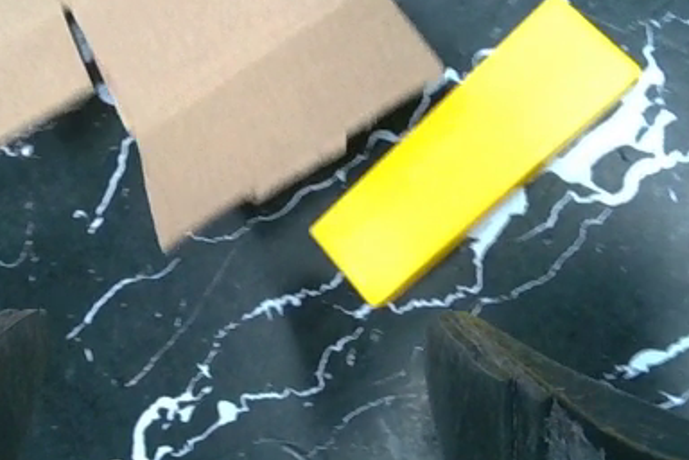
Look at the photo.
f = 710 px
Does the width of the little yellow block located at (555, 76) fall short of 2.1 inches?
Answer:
Yes
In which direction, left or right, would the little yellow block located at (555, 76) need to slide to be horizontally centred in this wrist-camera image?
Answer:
Left
